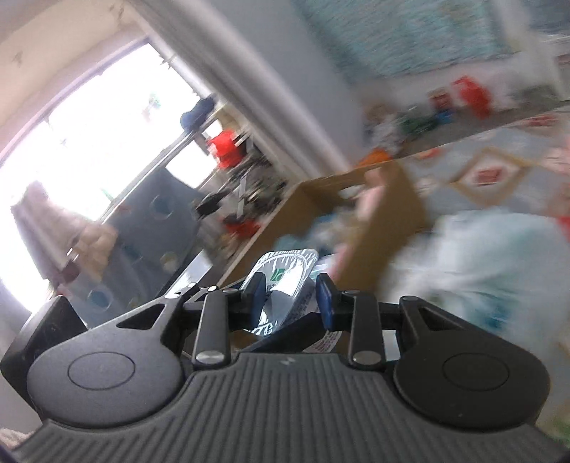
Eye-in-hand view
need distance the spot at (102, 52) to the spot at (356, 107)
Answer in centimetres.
277
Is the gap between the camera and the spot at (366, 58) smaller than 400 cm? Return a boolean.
true
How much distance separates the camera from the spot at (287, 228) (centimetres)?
62
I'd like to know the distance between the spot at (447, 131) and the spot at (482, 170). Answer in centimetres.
131
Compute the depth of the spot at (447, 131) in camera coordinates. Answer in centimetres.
143
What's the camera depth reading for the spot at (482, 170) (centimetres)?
40
